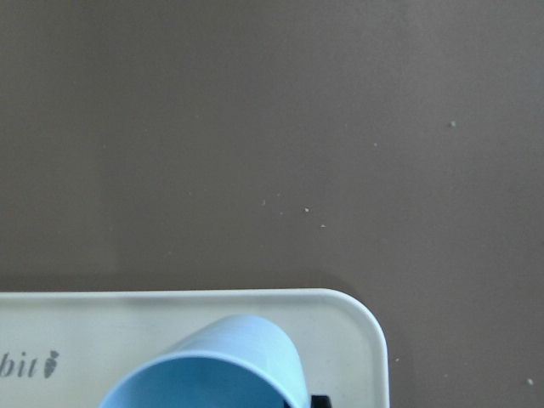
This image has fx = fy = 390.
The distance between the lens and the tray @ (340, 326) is 0.221 metres.
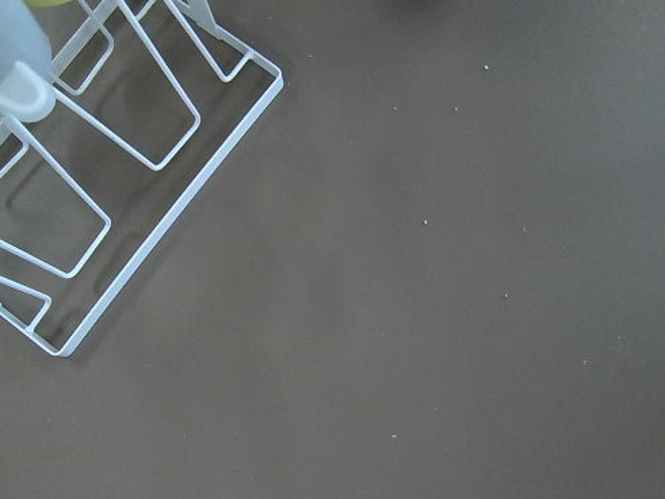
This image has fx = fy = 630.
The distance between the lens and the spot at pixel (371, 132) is 0.411 metres.
